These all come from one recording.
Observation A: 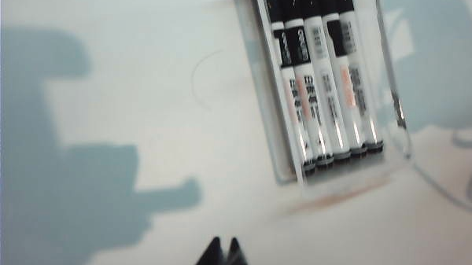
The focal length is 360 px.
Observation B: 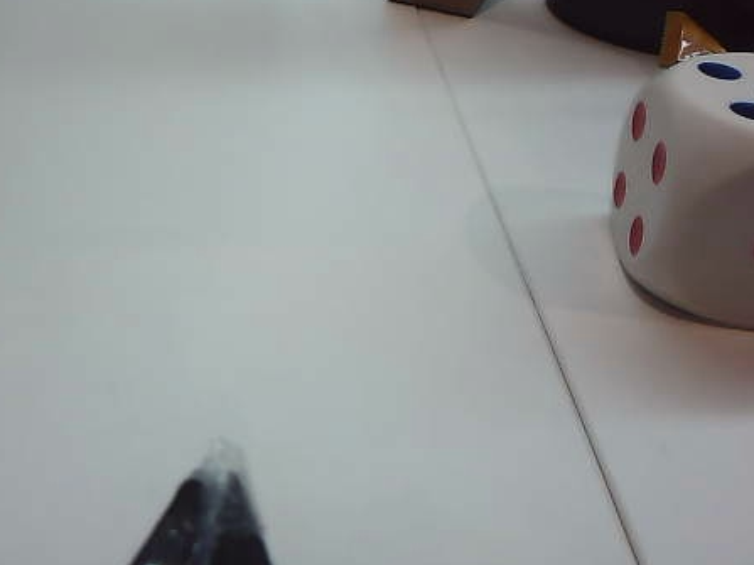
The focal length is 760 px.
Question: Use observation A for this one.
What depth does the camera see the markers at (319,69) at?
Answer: ~25.9 cm

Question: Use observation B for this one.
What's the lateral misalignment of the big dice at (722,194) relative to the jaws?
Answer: 15.7 cm to the right

